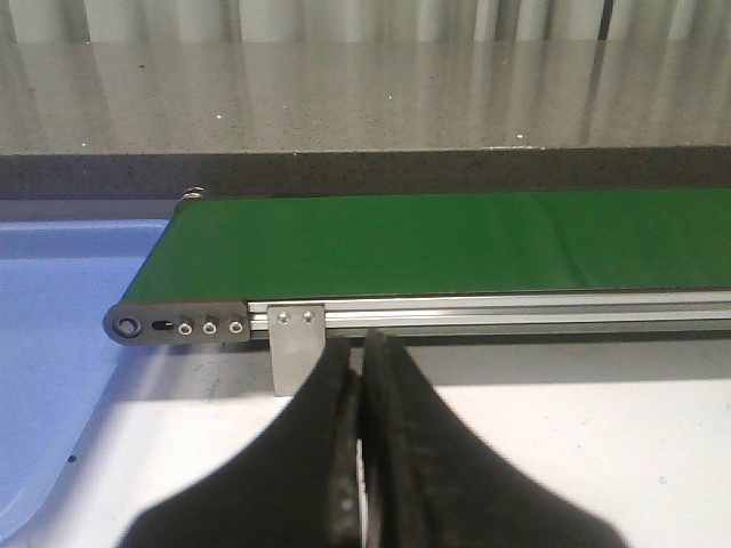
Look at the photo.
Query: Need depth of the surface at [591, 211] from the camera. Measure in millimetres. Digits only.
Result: 429
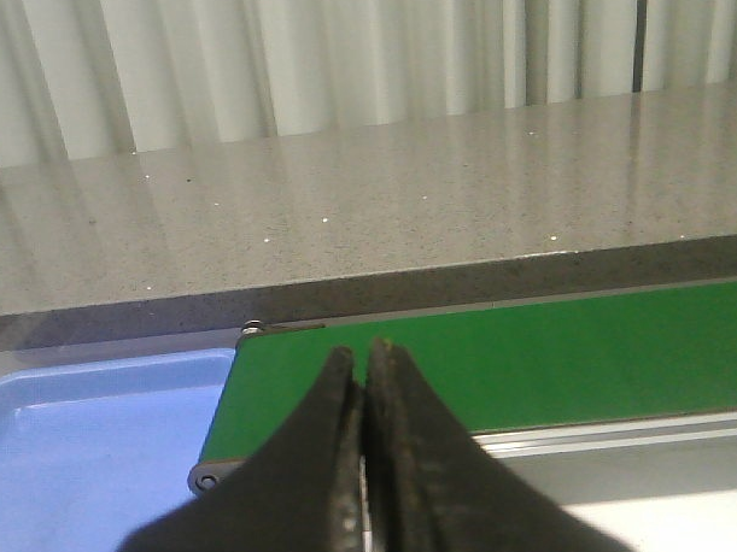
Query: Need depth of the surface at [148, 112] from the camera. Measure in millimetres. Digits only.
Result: 1095
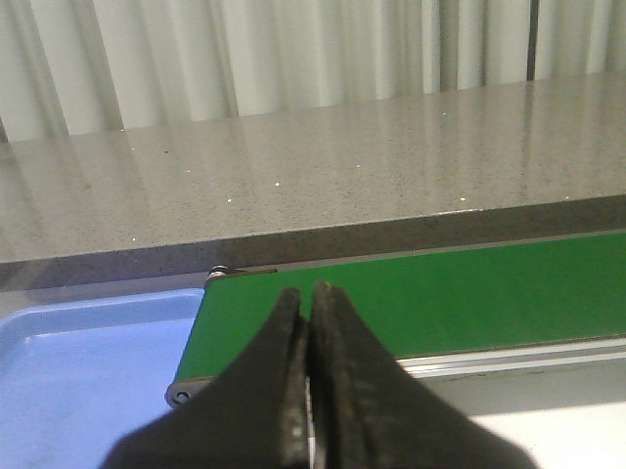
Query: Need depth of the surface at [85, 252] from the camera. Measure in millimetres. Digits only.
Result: 561
